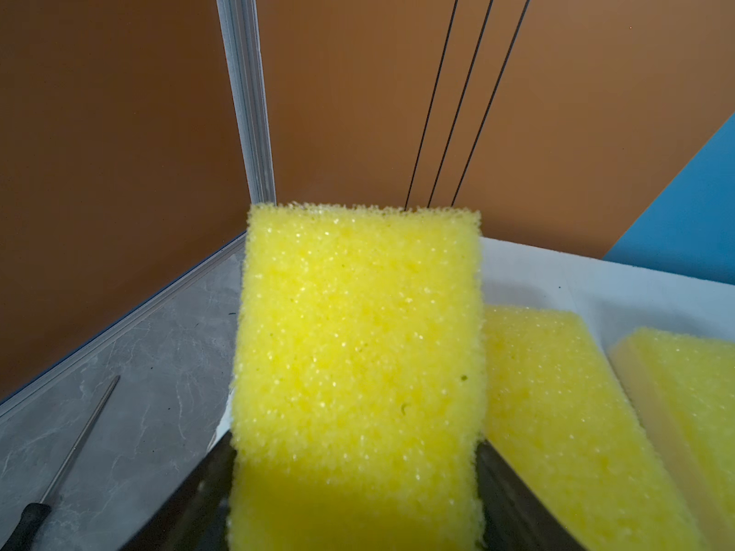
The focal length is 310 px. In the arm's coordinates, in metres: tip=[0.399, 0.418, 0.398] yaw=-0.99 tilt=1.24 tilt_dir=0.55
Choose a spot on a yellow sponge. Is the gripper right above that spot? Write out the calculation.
Yellow sponge: pixel (359, 334)
Where the gripper would land: (360, 446)
Gap right in the picture ~ -0.003 m
Gap up in the picture ~ 0.014 m
Picture right, in the arm's axes = (cos(yaw), sin(yaw)) = (cos(-0.99), sin(-0.99)) = (0.549, -0.836)
Picture up, in the arm's axes = (-sin(yaw), cos(yaw)) = (0.836, 0.549)
Move = gap right * picture right + gap up * picture up = -0.003 * (0.549, -0.836) + 0.014 * (0.836, 0.549) = (0.010, 0.010) m
Target = tip + move = (0.399, 0.418) + (0.010, 0.010) = (0.409, 0.428) m
Length of the move = sqrt(0.010**2 + 0.010**2) = 0.014 m
Lined up (within 0.02 m)? 0.014 < 0.02, so yes
